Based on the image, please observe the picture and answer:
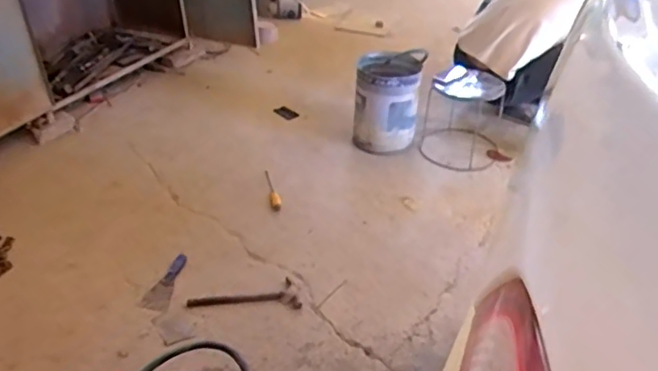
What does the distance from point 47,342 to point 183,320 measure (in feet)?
1.228

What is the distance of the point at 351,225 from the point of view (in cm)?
201.3

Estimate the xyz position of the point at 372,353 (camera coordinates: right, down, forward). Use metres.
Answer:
(0.119, 0.456, 1.559)

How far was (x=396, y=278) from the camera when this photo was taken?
1.785 meters

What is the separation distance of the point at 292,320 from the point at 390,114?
3.416 feet

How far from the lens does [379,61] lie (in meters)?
2.301

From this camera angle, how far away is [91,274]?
1743 millimetres

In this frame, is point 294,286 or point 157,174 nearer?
point 294,286

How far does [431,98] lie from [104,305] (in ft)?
5.323

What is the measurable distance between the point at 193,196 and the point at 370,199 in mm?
662

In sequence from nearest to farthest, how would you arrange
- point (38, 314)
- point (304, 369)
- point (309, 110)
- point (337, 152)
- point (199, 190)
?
point (304, 369) < point (38, 314) < point (199, 190) < point (337, 152) < point (309, 110)

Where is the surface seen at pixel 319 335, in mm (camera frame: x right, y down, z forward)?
(-28, 421, 1607)

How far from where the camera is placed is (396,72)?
227.5 cm

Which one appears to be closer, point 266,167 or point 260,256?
point 260,256

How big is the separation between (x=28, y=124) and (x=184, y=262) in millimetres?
1136

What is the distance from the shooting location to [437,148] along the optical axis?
8.086ft

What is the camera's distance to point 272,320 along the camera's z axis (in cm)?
164.9

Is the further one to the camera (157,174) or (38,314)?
(157,174)

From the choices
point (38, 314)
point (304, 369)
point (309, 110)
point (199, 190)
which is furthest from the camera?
point (309, 110)

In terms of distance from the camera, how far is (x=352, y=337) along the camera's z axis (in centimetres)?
161.0

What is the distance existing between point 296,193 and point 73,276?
0.809 meters

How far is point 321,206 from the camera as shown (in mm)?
2088

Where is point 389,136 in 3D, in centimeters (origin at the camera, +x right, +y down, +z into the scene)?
(25.4, -20.5, 240.6)
